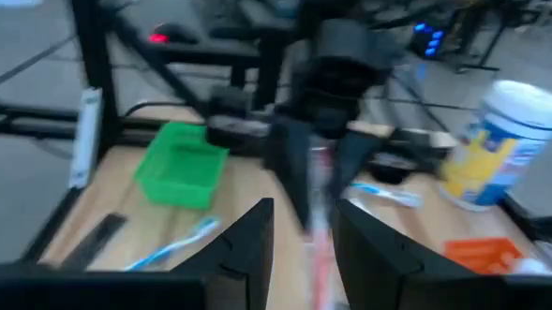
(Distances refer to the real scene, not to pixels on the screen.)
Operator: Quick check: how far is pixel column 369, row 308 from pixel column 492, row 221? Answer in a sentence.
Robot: The straight-line distance between pixel column 369, row 308 and pixel column 492, row 221 is 59.6 cm.
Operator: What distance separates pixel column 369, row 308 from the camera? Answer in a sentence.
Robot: Pixel column 369, row 308 has a depth from the camera of 7.3 cm.
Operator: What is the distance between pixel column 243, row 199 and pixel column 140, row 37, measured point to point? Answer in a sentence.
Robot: The segment joining pixel column 243, row 199 and pixel column 140, row 37 has a length of 28.6 cm.
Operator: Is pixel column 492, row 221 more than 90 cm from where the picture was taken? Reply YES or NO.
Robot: NO
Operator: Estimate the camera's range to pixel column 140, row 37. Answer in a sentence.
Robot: The estimated depth of pixel column 140, row 37 from the camera is 44.5 cm.
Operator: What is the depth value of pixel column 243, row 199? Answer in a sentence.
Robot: In camera coordinates, pixel column 243, row 199 has a depth of 48.2 cm.
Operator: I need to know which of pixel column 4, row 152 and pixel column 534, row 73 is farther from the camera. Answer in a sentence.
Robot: In terms of distance to the camera, between pixel column 4, row 152 and pixel column 534, row 73 the larger belongs to pixel column 534, row 73.
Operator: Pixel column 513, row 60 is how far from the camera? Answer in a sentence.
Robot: Relative to the camera, pixel column 513, row 60 sits at a depth of 476.5 cm.
